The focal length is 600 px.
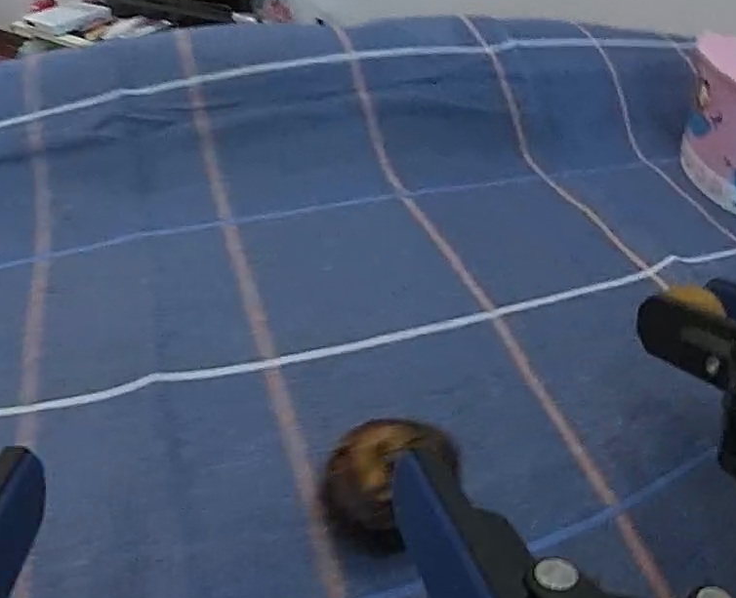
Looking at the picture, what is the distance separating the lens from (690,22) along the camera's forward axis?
0.860m

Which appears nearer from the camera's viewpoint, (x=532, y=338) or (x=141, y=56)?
(x=532, y=338)

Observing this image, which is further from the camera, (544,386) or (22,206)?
(22,206)

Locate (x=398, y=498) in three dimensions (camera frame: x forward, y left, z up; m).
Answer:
(0.112, -0.007, -0.039)

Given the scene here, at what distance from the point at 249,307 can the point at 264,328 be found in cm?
1.3

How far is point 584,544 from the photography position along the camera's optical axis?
16.1 cm

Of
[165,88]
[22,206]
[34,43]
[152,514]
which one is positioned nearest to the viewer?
[152,514]

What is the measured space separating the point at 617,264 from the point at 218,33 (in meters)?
0.242

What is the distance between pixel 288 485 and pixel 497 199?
0.620 ft

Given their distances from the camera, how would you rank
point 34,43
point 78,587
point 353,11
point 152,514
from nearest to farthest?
point 78,587 < point 152,514 < point 353,11 < point 34,43

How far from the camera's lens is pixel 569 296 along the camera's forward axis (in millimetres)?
245

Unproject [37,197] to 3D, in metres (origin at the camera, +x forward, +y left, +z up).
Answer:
(0.262, 0.162, 0.052)

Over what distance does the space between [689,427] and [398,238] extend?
0.149 metres

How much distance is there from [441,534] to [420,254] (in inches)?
7.01

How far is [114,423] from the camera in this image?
0.180m

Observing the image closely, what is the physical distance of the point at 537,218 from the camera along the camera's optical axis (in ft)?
0.945

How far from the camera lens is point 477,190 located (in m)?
0.305

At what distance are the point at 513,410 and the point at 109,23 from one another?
1921mm

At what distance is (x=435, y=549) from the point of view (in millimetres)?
94

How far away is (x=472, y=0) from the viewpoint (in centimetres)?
113.9

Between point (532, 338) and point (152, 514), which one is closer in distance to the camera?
point (152, 514)

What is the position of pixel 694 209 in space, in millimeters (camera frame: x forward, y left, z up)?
(314, -197, 51)

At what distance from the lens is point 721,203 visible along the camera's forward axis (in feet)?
1.054
